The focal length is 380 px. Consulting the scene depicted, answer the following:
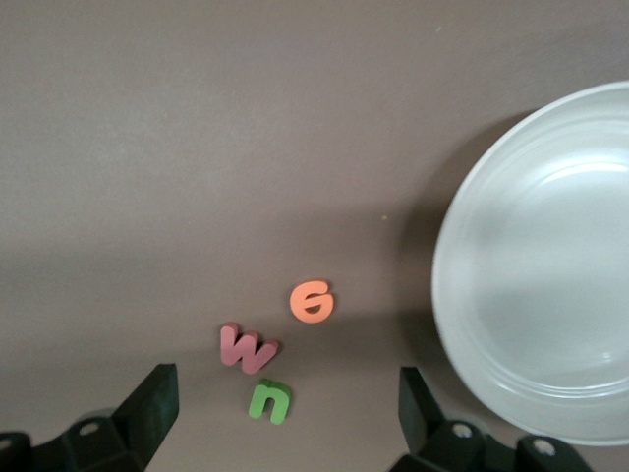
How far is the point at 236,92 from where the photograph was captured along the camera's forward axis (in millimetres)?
216

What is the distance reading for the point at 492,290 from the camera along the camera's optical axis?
223 mm

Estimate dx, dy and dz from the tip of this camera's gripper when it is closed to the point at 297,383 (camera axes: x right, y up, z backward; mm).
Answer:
(-2, -33, -78)

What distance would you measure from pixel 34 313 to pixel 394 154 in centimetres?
24.5

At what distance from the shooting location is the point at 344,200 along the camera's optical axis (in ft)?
0.733

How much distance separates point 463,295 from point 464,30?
0.485ft

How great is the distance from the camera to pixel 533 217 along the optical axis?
0.712ft

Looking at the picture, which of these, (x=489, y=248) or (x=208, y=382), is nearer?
(x=489, y=248)

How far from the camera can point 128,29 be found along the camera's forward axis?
213mm

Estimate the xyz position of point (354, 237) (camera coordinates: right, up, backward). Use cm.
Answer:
(2.2, 0.0, -22.6)

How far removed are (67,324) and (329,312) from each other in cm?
16.8

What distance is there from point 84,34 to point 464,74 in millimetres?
216

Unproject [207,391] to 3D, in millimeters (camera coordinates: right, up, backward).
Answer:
(-71, -100, -245)

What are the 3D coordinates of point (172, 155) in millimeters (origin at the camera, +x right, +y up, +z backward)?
(-85, 48, -222)

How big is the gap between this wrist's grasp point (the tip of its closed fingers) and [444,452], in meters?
0.080

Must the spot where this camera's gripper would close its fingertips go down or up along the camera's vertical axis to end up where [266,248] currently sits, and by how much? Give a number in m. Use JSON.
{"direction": "up", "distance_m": 0.053}

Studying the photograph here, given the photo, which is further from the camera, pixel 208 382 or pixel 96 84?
pixel 208 382

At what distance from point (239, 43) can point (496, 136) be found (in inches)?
6.09

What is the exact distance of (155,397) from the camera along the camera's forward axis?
0.129 meters

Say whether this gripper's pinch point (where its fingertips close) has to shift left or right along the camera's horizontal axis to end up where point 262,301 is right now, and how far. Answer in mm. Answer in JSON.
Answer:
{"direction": "left", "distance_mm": 22}

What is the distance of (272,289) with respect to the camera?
233 mm

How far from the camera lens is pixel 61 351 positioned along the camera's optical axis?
0.799 ft

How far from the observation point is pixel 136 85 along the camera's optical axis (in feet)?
0.713

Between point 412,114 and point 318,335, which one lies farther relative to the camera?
point 318,335

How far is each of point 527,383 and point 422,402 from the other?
149 millimetres
